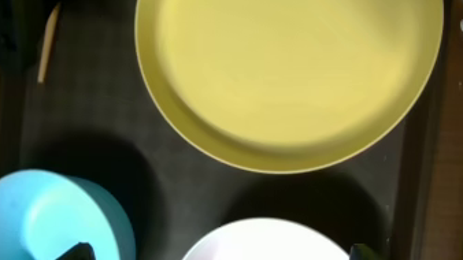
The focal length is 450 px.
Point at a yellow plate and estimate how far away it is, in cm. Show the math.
Location: (289, 11)
Endpoints: (136, 24), (441, 24)
Span in pixels = 441 - 136 = 305 px
Actual span ≈ 18.5 cm
Distance from the camera = focal length * actual span / span in pixels = 450 * 18.5 / 305 = 27.3 cm
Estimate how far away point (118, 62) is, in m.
0.317
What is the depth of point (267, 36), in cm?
28.7
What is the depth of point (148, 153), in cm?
31.1
